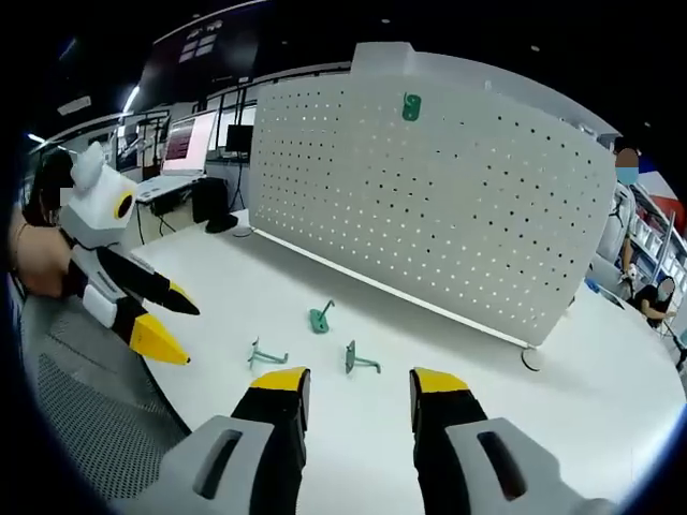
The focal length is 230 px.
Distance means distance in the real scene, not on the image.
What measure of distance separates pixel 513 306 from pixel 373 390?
0.262 meters

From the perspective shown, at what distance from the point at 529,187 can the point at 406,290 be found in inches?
10.63

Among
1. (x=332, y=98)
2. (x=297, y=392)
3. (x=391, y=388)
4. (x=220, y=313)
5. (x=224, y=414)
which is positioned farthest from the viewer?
(x=332, y=98)

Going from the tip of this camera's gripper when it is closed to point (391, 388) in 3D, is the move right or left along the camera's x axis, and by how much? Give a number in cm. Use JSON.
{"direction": "right", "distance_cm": 2.9}

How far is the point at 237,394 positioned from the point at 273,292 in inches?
7.50

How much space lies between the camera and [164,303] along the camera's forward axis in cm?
16.9

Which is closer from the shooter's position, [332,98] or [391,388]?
[391,388]

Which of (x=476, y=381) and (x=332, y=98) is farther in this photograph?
(x=332, y=98)

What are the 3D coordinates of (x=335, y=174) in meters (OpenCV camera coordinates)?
(-0.038, -0.158, 0.379)

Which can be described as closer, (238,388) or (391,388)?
(238,388)

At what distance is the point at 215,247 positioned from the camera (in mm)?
446

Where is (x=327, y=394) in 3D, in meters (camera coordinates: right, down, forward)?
(-0.032, 0.144, 0.218)

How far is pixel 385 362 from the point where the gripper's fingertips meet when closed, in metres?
0.163

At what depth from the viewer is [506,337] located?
0.330m

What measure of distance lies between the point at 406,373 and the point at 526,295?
230mm

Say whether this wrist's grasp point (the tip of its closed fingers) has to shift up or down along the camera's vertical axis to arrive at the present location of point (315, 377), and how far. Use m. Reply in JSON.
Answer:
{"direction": "down", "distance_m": 0.076}

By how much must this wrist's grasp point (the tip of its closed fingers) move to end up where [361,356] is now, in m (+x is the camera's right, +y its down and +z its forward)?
(-0.006, 0.065, 0.147)

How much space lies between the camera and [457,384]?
0.260 feet

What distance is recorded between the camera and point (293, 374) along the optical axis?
0.093 metres

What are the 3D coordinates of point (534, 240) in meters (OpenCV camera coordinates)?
(0.260, -0.033, 0.258)

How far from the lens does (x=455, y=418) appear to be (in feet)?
0.195

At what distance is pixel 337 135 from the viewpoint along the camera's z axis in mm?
348

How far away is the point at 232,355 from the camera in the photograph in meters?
0.232

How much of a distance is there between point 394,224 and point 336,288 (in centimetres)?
14.9

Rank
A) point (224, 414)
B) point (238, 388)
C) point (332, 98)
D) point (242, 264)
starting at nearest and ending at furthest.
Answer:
point (224, 414) → point (238, 388) → point (332, 98) → point (242, 264)

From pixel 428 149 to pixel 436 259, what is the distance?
0.561ft

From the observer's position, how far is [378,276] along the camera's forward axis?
41.3 centimetres
